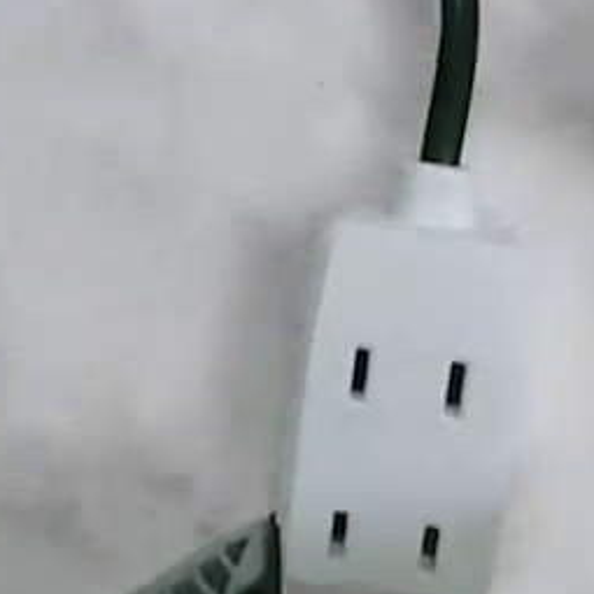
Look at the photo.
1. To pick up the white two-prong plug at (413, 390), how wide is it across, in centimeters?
I'd put it at 2.9 cm.
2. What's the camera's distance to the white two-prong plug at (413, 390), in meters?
It's roughly 0.140 m from the lens.
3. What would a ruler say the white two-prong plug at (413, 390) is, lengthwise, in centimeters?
Best guess, 5.9 cm.
